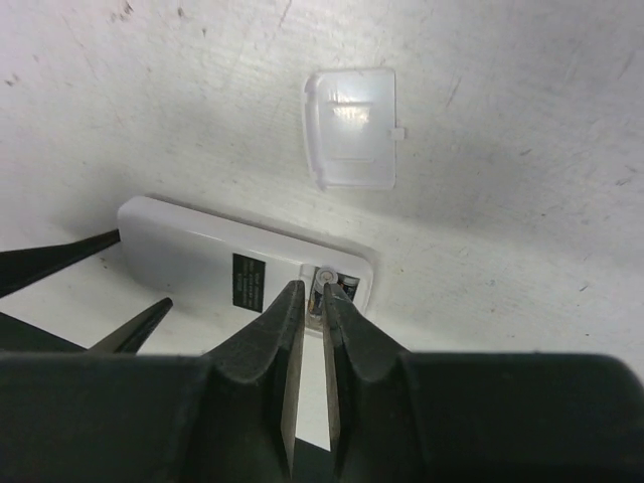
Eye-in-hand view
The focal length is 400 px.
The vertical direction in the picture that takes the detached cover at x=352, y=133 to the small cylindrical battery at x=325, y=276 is down.
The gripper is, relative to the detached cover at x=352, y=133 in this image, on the left.
